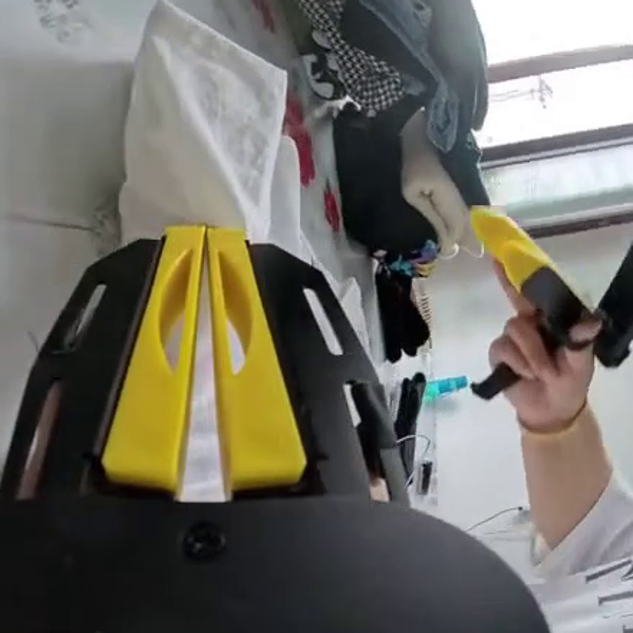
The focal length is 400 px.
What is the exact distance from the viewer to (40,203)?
0.431 ft

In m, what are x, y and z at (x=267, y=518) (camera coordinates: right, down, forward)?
(-0.006, 0.030, 0.057)

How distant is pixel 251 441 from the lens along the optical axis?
0.071 metres

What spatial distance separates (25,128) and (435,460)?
87.19 inches

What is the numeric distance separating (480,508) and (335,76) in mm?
1956

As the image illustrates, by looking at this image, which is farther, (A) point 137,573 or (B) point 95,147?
(B) point 95,147

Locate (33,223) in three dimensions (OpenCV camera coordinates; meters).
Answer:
(-0.110, -0.033, 0.128)

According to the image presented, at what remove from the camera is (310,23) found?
505 mm

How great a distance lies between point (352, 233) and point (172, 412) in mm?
648

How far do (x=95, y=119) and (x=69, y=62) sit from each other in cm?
3.2

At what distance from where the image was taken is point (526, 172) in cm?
223.4

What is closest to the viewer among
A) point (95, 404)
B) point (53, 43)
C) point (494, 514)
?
point (95, 404)

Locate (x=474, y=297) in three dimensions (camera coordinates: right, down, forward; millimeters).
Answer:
(910, -78, 2294)

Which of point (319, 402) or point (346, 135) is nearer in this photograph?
point (319, 402)

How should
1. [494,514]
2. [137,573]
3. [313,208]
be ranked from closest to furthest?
[137,573], [313,208], [494,514]

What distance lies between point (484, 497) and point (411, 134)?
176.1 cm

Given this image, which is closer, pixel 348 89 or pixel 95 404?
pixel 95 404

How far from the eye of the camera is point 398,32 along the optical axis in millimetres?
426

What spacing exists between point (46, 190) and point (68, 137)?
0.097 ft

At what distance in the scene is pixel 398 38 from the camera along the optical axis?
1.428ft

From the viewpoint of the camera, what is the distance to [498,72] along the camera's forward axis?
1.767 metres

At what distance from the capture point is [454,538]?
60 millimetres

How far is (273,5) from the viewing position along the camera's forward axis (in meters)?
0.452
